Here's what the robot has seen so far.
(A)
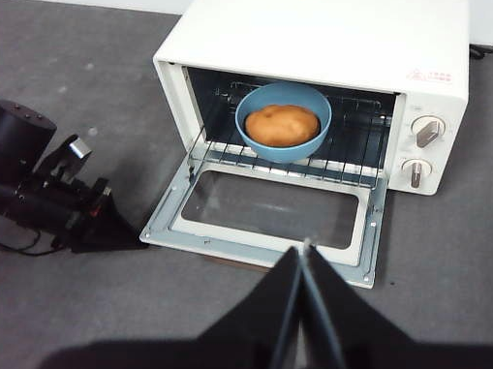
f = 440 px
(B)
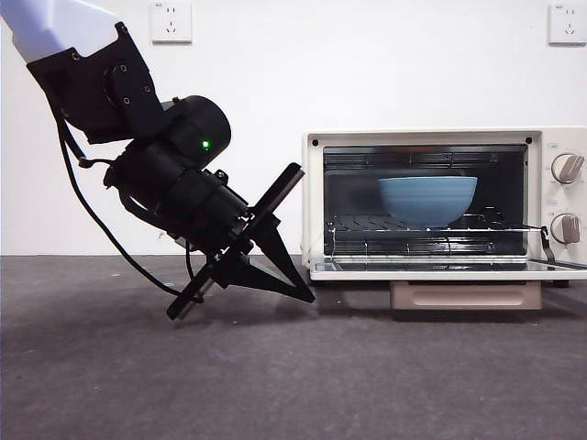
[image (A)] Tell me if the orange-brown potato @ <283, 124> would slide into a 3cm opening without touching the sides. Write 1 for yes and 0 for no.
0
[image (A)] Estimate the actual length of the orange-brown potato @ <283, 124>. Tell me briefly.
Somewhere around 9.3cm.
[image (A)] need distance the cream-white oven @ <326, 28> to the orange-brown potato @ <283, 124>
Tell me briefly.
I get 12.9cm.
